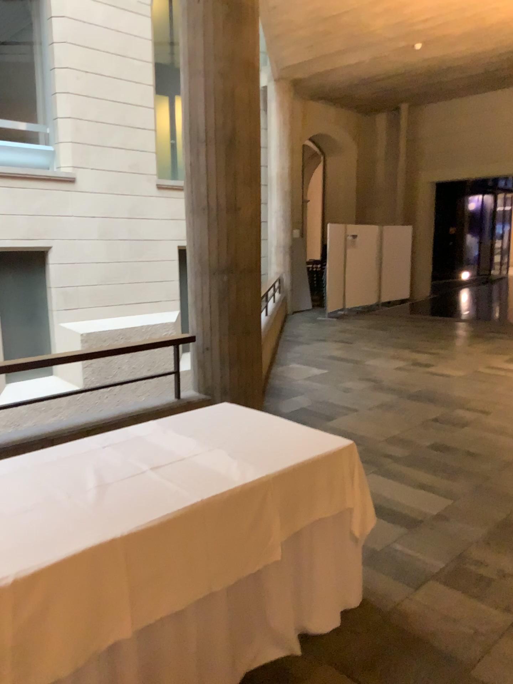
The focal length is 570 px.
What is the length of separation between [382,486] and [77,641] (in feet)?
8.31

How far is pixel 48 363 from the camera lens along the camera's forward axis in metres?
3.23

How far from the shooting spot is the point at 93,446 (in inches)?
94.3

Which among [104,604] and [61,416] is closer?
[104,604]

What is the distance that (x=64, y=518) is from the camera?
1.76 meters

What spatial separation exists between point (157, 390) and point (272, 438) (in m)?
1.59

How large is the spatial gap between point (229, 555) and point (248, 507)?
170mm

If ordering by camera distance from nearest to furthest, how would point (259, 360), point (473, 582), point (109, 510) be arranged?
1. point (109, 510)
2. point (473, 582)
3. point (259, 360)

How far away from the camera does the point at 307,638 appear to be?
2.30 meters

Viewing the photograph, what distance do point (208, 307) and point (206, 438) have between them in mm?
1567

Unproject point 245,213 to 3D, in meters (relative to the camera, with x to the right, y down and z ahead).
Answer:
(-0.06, -0.81, 3.81)

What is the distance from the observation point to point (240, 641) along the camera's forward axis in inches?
80.0

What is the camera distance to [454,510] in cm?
336

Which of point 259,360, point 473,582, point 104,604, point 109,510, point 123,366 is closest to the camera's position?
point 104,604

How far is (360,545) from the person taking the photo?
2.84m

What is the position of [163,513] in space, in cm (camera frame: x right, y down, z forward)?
(-29, 56, 179)

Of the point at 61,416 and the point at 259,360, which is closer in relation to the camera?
the point at 61,416

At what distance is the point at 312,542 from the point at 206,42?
10.2ft

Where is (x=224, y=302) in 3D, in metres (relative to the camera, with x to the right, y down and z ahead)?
(-0.21, -0.22, 3.90)

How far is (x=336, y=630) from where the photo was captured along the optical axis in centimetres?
235

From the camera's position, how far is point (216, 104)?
3.71 m

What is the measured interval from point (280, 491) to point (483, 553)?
1.43 m
